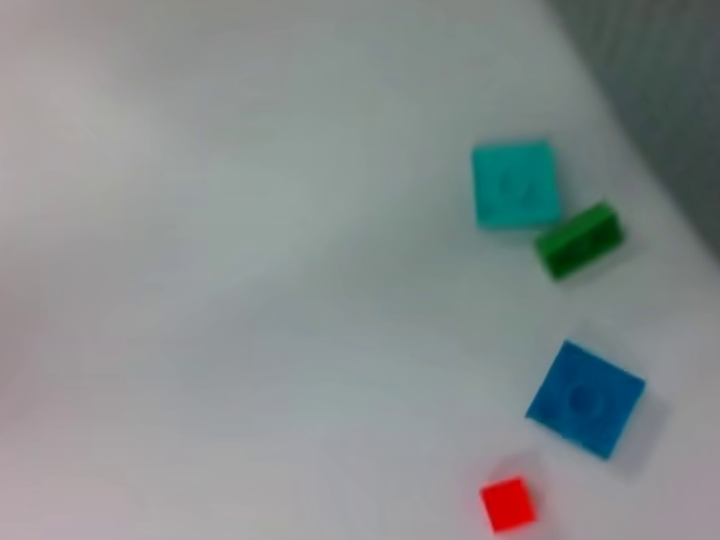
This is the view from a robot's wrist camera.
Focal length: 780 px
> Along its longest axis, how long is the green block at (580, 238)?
3.2 cm
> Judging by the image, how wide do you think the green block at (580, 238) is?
1.8 cm
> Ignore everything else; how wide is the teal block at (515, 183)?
3.2 cm
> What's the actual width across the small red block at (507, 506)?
1.7 cm
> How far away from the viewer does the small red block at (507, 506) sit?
27.7 cm
